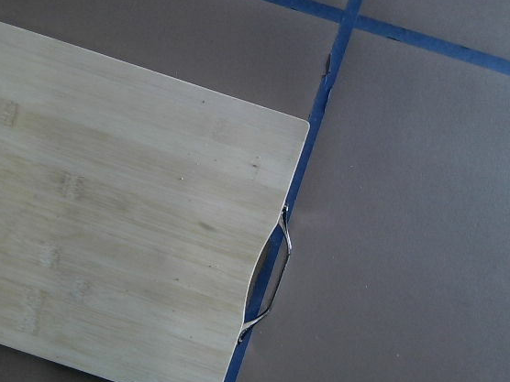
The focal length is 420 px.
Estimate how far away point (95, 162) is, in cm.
32.6
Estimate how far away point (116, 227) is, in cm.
32.9
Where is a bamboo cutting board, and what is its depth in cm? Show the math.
Pixel: (105, 193)
Edge pixels: (22, 350), (116, 60)
Size in pixels = √((116 − 22)² + (350 − 60)²) = 305 px
Real size ≈ 24.0 cm
Depth = focal length × real size / size in pixels = 420 × 24.0 / 305 = 33.0 cm
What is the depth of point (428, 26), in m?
0.323
